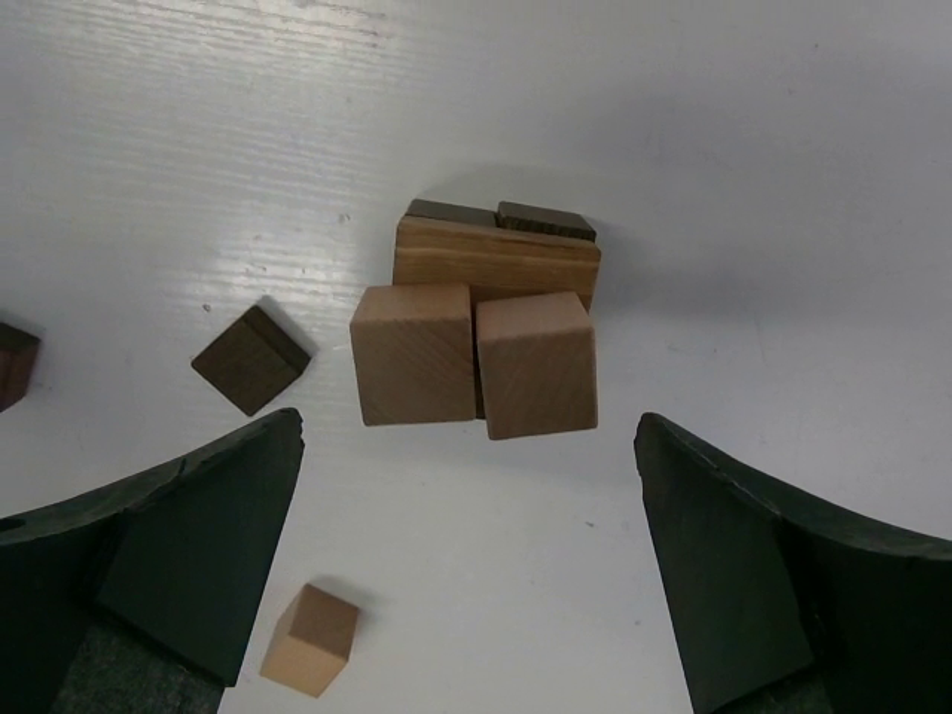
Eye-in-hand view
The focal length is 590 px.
If a laser pointer's dot moved from the dark block at x=516, y=216 to the dark brown cube at x=253, y=363 on a screen displaying this picture, would it travel right or left? left
Between the dark brown cube at x=253, y=363 and the dark block at x=516, y=216, which has the larger pixel column number, counting from the image's left edge: the dark brown cube at x=253, y=363 or the dark block at x=516, y=216? the dark block
Scanning the photo from top to bottom, which of the dark brown cube at x=253, y=363 or the dark block at x=516, y=216 would you reach last? the dark brown cube
In image coordinates where y increases downward, which object has the bigger y value: the dark brown cube at x=253, y=363 or the dark block at x=516, y=216? the dark brown cube
